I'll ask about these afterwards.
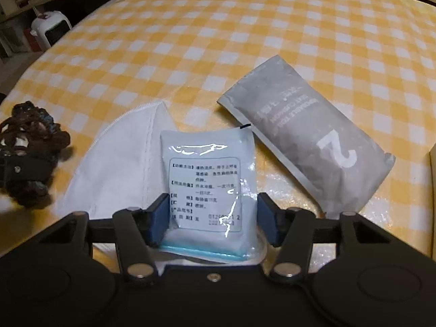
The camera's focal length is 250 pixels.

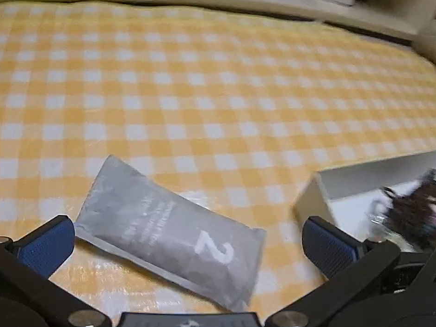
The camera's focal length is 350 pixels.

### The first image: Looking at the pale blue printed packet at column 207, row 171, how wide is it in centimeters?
4.9 cm

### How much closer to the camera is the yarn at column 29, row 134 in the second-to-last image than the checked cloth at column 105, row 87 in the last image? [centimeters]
18.2 cm

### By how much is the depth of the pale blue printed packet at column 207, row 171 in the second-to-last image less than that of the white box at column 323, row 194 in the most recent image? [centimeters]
12.2 cm

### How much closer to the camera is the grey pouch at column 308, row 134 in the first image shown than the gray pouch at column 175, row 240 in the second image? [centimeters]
7.2 cm

